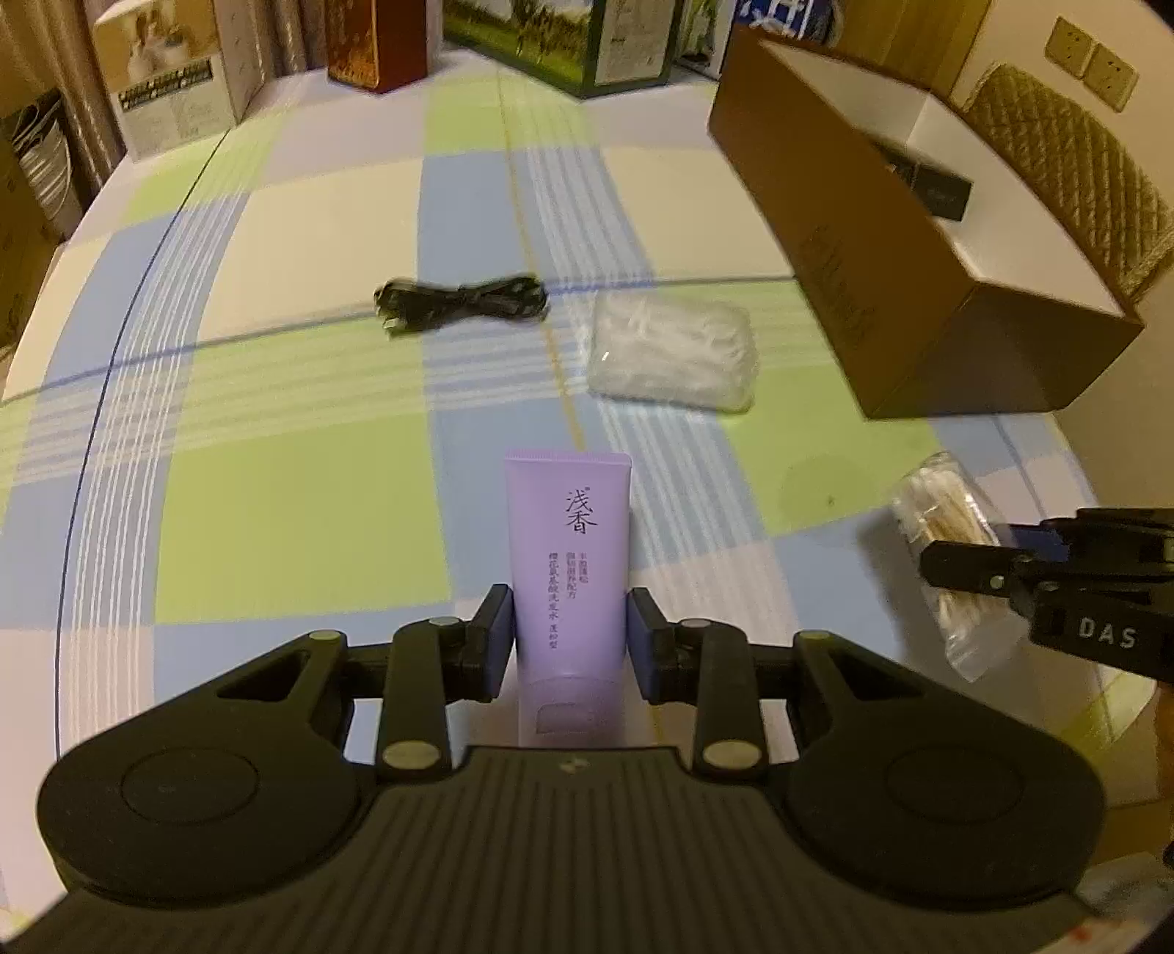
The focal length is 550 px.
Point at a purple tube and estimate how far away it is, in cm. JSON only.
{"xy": [569, 501], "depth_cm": 14.7}
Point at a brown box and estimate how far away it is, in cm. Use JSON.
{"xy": [984, 312], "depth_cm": 20.2}
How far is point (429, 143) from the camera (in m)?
0.386
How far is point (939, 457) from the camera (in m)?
0.192
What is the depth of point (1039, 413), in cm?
31.1
